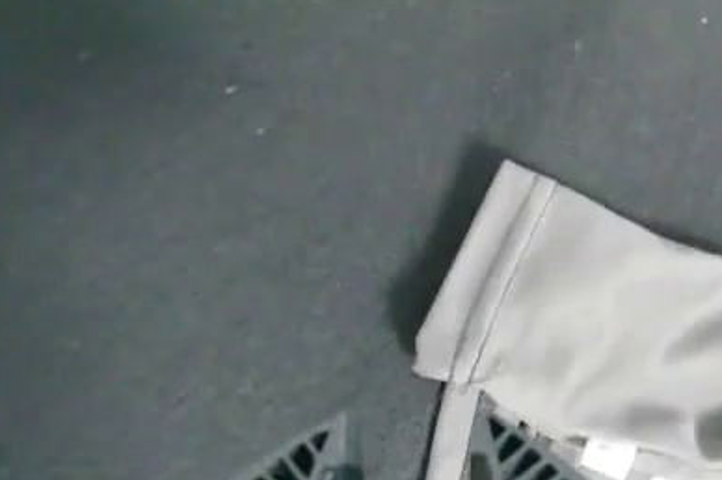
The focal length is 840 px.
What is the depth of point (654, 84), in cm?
30.2
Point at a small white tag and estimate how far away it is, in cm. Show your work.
Location: (611, 458)
Edge pixels: (587, 446), (631, 466)
Span in pixels = √((631 - 587)² + (466 - 446)²) = 48 px
Actual span ≈ 1.6 cm
Distance from the camera = focal length × actual span / span in pixels = 840 × 1.6 / 48 = 28.0 cm
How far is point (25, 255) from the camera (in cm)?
33.1
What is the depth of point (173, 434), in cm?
30.6
